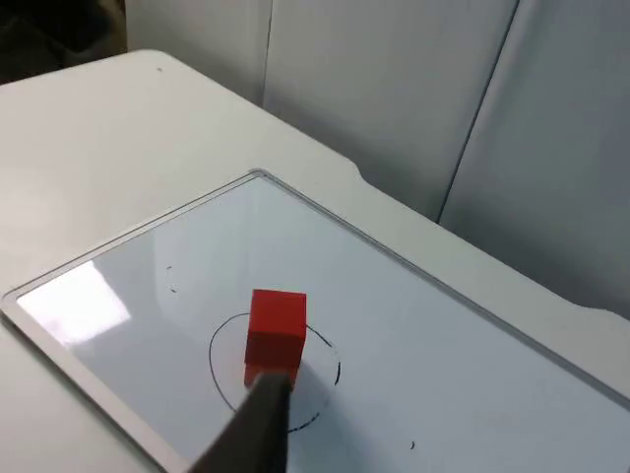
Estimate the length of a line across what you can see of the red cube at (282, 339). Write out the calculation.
True size ≈ 4.9 cm
Edge pixels: (247, 335), (304, 342)
Size in the image = √((304 − 247)² + (342 − 335)²) = 57 px
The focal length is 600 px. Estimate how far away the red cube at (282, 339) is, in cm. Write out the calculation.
Depth = focal length × true size ÷ size in the image = 600 × 4.9 ÷ 57 = 51.6 cm
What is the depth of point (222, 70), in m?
1.105
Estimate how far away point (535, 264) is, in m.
0.843
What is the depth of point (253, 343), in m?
0.518
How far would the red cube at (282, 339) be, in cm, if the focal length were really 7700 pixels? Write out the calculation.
Depth = focal length × true size ÷ size in the image = 7700 × 4.9 ÷ 57 = 661.9 cm
